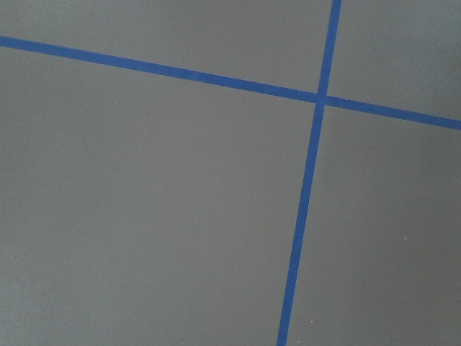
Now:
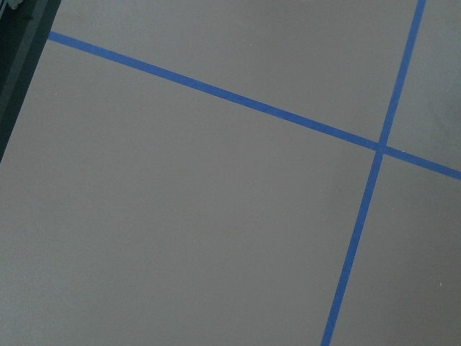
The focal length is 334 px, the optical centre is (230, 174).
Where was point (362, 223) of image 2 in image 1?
[310, 184]
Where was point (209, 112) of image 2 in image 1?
[121, 87]
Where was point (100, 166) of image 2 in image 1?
[11, 165]
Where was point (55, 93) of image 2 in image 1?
out of view
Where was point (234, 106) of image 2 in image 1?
[149, 76]
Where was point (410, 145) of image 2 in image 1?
[354, 90]
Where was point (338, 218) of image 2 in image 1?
[282, 183]
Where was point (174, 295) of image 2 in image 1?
[117, 290]
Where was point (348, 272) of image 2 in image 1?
[301, 238]
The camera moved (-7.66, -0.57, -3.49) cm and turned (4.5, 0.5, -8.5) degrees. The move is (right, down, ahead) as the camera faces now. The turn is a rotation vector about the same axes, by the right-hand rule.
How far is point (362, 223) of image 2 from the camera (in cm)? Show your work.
Same point in image 1: (310, 184)
Lens distortion: small
With the camera's turn undone = (310, 184) rotated by (-4.5, -0.5, 8.5) degrees = (303, 222)
Parallax in x = 303 − 362 = -59 px
Pixels from centre = 303 − 230 = 73 px
Depth = (focal length × move right − pixels from centre × move ahead) ÷ parallax = (334 × (-7.66) − 73 × (-3.49)) ÷ (-59) = (-2558.44 − (-254.77)) ÷ (-59) = -2303.67 ÷ (-59) = 39.0 cm
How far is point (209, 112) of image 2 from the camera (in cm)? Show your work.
Same point in image 1: (121, 87)
Lens distortion: small
With the camera's turn undone = (121, 87) rotated by (-4.5, -0.5, 8.5) degrees = (132, 99)
Parallax in x = 132 − 209 = -77 px
Pixels from centre = 132 − 230 = -98 px
Depth = (focal length × move right − pixels from centre × move ahead) ÷ parallax = (334 × (-7.66) − (-98) × (-3.49)) ÷ (-77) = (-2558.44 − 342.02) ÷ (-77) = -2900.46 ÷ (-77) = 37.7 cm
